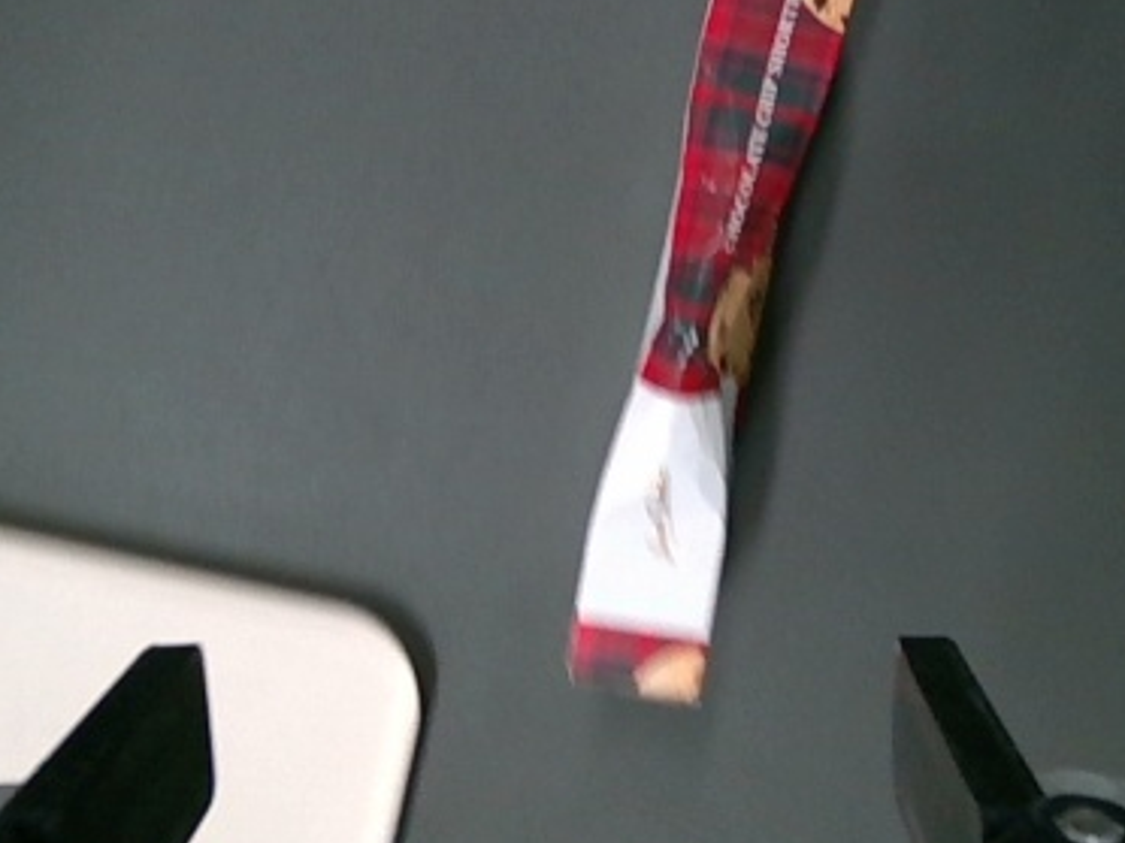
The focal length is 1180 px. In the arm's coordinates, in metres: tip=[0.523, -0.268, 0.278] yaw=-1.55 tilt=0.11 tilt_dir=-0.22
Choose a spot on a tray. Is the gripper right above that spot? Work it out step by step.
Tray: pixel (16, 693)
Where the gripper would land: (573, 363)
Offset right in the picture ≈ -0.217 m
Offset up in the picture ≈ -0.128 m
Picture right, in the arm's axes = (cos(yaw), sin(yaw)) = (cos(-1.55), sin(-1.55)) = (0.021, -1.000)
Picture up, in the arm's axes = (-sin(yaw), cos(yaw)) = (1.000, 0.021)
Move = offset right · picture right + offset up · picture up = -0.217 · (0.021, -1.000) + (-0.128) · (1.000, 0.021) = (-0.133, 0.214) m
Target = tip + move = (0.523, -0.268) + (-0.133, 0.214) = (0.390, -0.054) m
Distance to move = √((-0.133)² + 0.214²) = 0.252 m
Lined up (within 0.02 m)? 0.252 ≥ 0.02, so no
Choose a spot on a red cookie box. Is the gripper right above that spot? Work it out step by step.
Red cookie box: pixel (721, 291)
Where the gripper would land: (573, 363)
Offset right in the picture ≈ 0.049 m
Offset up in the picture ≈ 0.031 m
Picture right, in the arm's axes = (cos(yaw), sin(yaw)) = (cos(-1.55), sin(-1.55)) = (0.021, -1.000)
Picture up, in the arm's axes = (-sin(yaw), cos(yaw)) = (1.000, 0.021)
Move = offset right · picture right + offset up · picture up = 0.049 · (0.021, -1.000) + 0.031 · (1.000, 0.021) = (0.032, -0.048) m
Target = tip + move = (0.523, -0.268) + (0.032, -0.048) = (0.555, -0.316) m
Distance to move = √(0.032² + (-0.048)²) = 0.058 m
Lined up (within 0.02 m)? 0.058 ≥ 0.02, so no
